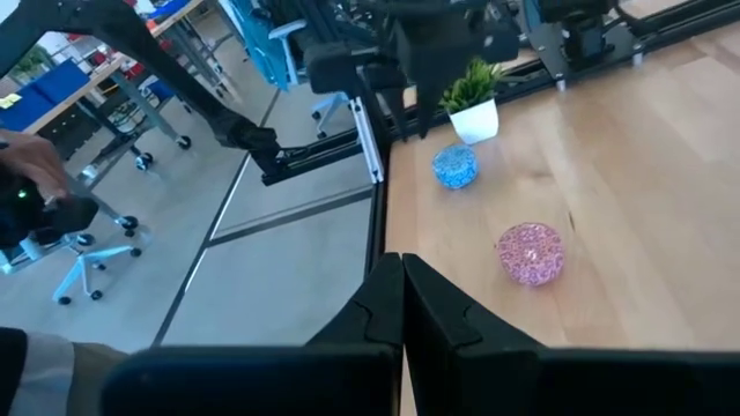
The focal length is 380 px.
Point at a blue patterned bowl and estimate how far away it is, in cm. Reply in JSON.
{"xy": [453, 163], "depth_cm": 52.7}
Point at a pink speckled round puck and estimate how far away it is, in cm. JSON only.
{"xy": [530, 243], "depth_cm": 38.3}
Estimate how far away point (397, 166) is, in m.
0.654
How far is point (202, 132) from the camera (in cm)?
420.4
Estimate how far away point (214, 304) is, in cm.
198.3
